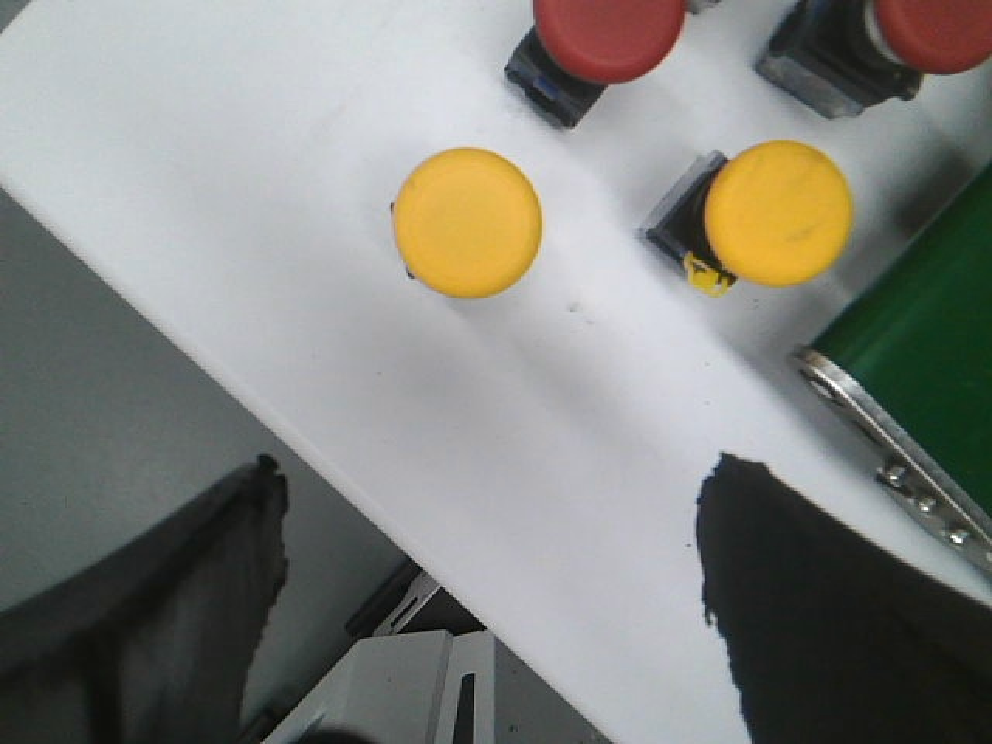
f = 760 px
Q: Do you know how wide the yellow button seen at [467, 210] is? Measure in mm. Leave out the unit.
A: 37
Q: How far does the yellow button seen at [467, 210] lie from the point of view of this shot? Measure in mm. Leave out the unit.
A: 190
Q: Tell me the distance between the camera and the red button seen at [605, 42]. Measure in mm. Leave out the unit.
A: 186
